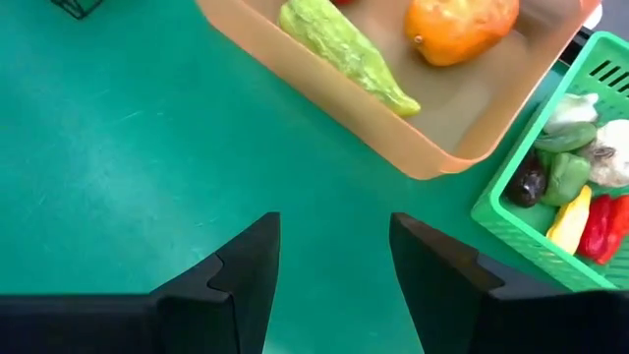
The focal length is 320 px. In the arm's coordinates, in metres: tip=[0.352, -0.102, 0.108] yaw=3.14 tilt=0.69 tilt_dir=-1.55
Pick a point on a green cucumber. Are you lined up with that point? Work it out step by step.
Green cucumber: pixel (346, 51)
Where the gripper would land if lowered vertically: (332, 257)
Error right in the picture ~ 0.011 m
Error up in the picture ~ 0.128 m
Picture right, in the arm's axes = (cos(yaw), sin(yaw)) = (cos(3.14), sin(3.14)) = (-1.000, 0.002)
Picture up, in the arm's axes = (-sin(yaw), cos(yaw)) = (-0.002, -1.000)
Move = error right * picture right + error up * picture up = 0.011 * (-1.000, 0.002) + 0.128 * (-0.002, -1.000) = (-0.011, -0.128) m
Goal = tip + move = (0.352, -0.102) + (-0.011, -0.128) = (0.341, -0.230) m
Length of the move = sqrt((-0.011)**2 + (-0.128)**2) = 0.128 m
Lined up (within 0.02 m)? 0.128 >= 0.02, so no
